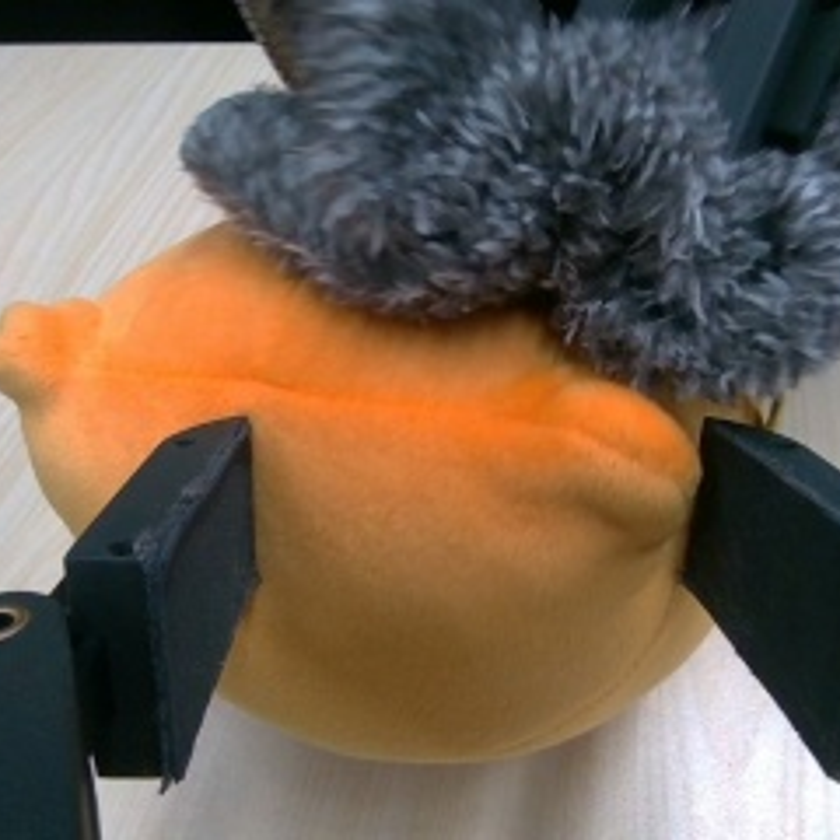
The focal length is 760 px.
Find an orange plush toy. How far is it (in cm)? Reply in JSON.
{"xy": [505, 281], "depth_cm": 10.0}
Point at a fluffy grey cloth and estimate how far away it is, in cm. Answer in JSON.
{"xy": [484, 166], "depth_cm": 9.4}
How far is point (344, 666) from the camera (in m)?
0.09
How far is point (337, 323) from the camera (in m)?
0.09
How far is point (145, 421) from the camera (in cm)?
9.6
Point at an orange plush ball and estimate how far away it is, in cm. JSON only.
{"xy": [474, 614], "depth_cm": 8.8}
